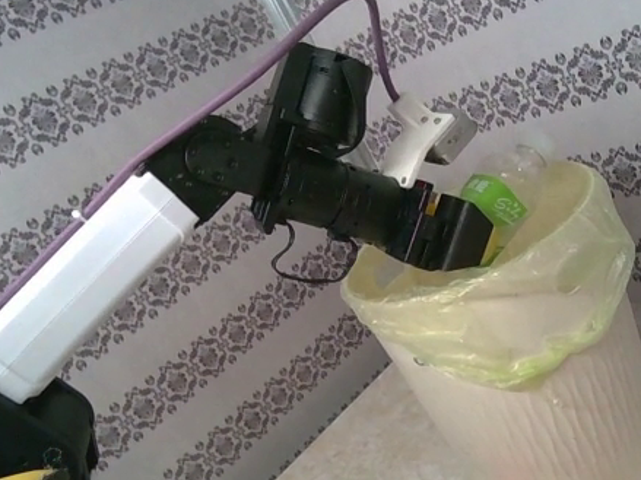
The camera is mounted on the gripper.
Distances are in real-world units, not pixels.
distance from the point at (129, 140) to the point at (38, 98) is roughly 12.3 cm
From the lens, the point at (129, 140) is about 84.8 cm away.
Checking the point at (609, 477) against the point at (479, 47), the one with less depth is the point at (609, 477).
The picture puts the bin near (543, 407) at a depth of 47.8 cm.
